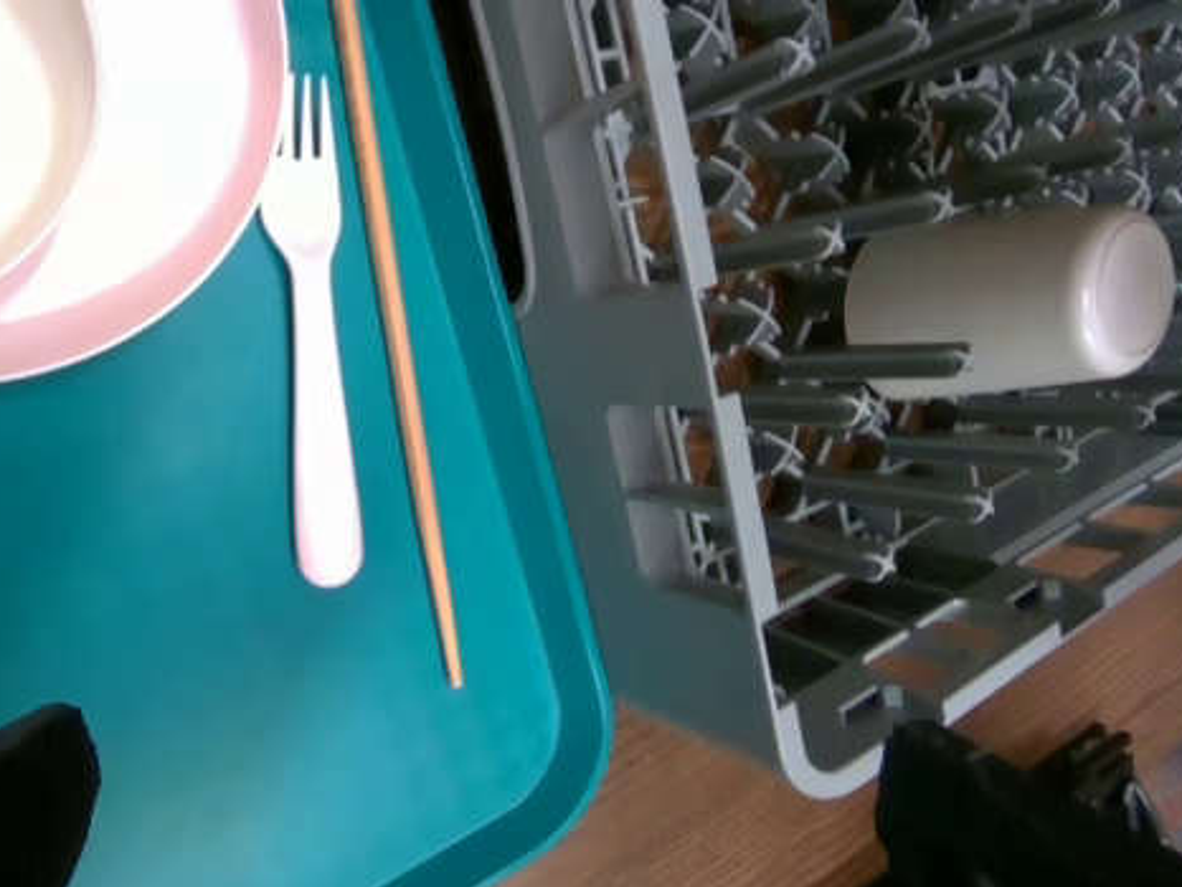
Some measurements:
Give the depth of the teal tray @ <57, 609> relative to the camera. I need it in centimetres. ~24.3 cm.
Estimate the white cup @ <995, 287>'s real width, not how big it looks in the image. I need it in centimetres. ~6.2 cm.
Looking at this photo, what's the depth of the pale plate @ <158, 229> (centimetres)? ~24.1 cm.
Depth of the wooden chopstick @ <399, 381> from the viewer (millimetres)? ~281 mm.
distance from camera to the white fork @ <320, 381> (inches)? ~10.3 in.
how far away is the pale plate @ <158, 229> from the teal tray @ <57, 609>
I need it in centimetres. ~11.6 cm.
